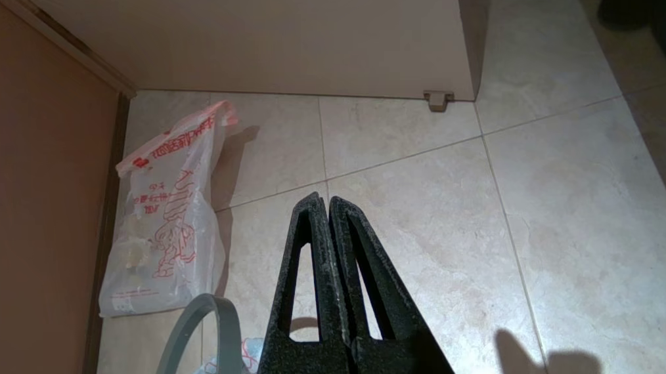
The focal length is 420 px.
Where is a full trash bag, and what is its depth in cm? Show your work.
Pixel: (163, 250)
Edges: (157, 312), (182, 118)
Span in pixels = √((182 - 157)² + (312 - 118)²) = 196 px
True span ≈ 42.7 cm
Depth = focal length × true span / span in pixels = 420 × 42.7 / 196 = 91.5 cm
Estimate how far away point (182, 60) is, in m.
0.988
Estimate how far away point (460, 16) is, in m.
0.593
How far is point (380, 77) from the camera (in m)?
0.784
